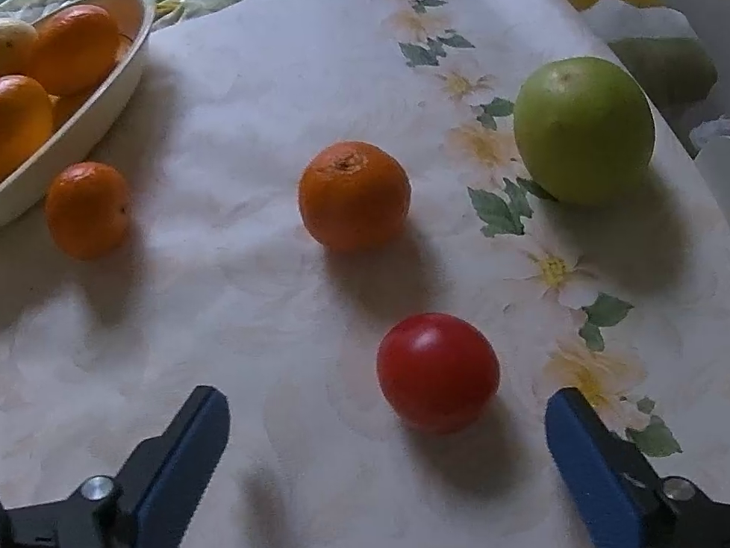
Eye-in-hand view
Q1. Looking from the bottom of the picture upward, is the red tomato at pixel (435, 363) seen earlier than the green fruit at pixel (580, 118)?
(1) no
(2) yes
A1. (2)

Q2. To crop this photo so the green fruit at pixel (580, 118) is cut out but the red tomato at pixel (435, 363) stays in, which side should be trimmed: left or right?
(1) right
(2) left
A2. (1)

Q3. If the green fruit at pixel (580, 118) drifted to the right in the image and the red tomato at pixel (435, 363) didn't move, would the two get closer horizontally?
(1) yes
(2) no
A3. (2)

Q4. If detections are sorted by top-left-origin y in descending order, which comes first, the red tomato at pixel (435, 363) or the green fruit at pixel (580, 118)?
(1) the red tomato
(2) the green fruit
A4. (1)

